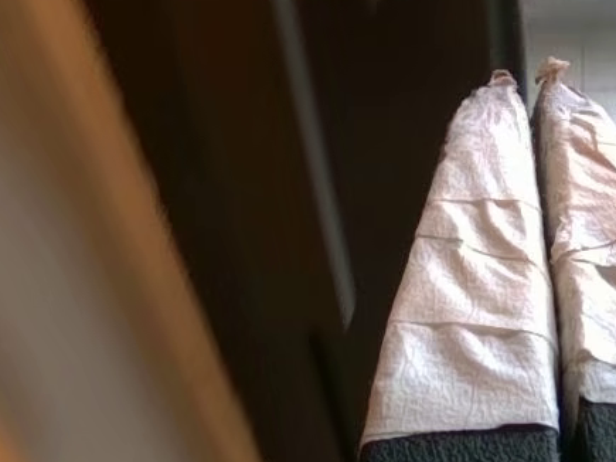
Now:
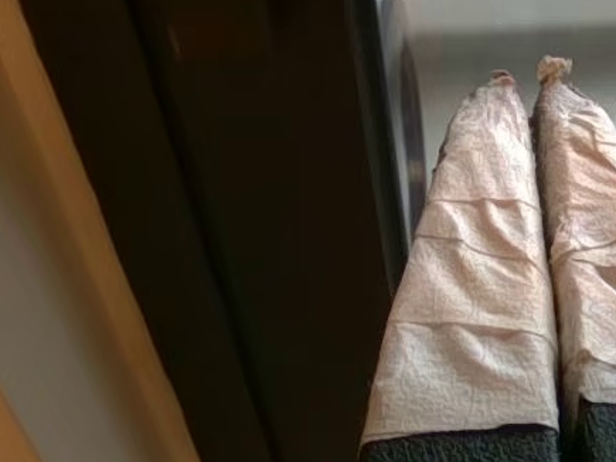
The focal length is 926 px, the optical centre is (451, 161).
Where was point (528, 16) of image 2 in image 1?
out of view
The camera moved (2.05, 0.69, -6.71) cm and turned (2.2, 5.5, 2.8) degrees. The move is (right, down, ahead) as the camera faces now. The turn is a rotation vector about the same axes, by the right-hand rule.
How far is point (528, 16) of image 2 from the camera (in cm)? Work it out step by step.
In image 1: out of view, so can't triangulate
Depth by eye ≈ 189.6 cm
